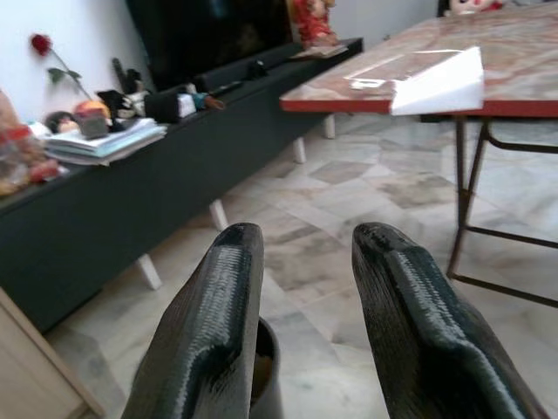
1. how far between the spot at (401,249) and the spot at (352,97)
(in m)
0.487 metres
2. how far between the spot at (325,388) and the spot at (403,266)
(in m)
0.926 metres
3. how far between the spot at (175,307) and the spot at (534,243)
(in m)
1.177 metres
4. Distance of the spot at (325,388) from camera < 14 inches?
no
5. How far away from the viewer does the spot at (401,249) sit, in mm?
75 millimetres
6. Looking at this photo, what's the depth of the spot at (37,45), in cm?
115.6 centimetres
